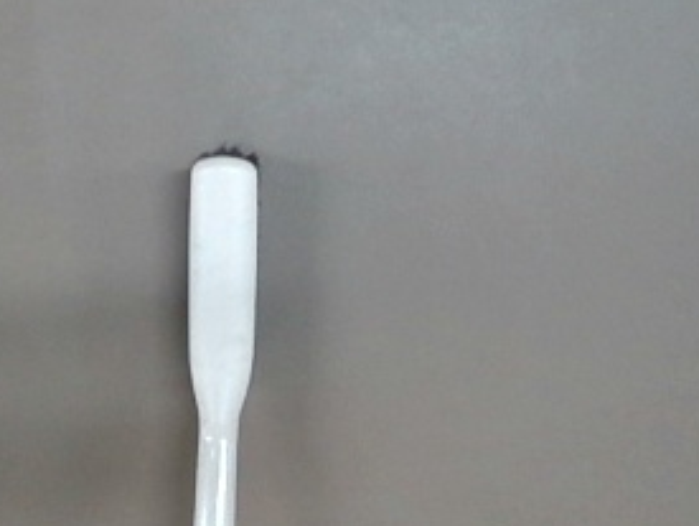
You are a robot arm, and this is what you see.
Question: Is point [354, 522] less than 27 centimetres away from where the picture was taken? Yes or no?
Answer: no

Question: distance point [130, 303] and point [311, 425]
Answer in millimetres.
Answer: 141

